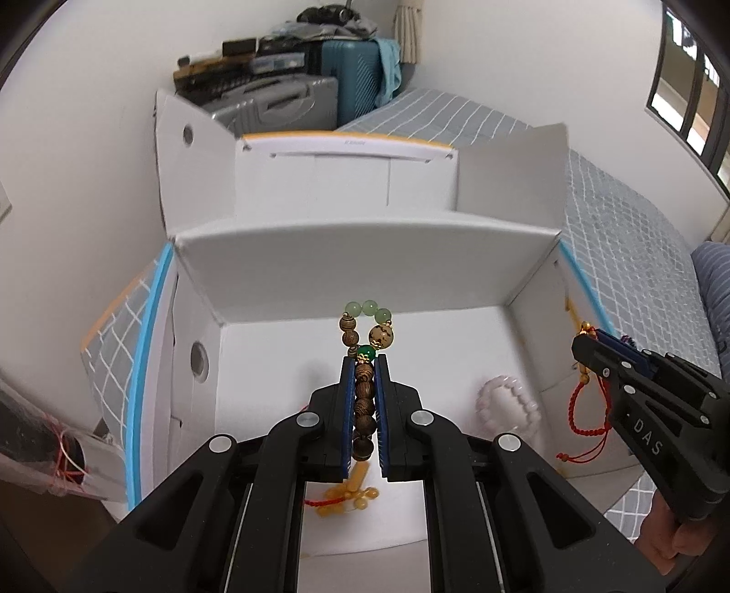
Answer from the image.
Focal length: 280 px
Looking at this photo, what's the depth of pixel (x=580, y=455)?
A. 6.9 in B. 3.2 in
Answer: A
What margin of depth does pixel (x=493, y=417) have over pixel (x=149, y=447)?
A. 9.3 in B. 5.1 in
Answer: B
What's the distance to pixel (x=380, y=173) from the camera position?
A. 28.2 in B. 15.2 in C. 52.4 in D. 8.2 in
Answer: B
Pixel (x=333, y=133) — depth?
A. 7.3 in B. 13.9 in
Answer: B
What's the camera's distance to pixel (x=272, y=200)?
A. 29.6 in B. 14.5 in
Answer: B
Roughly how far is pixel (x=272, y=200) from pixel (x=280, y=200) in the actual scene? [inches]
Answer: 0.4 in
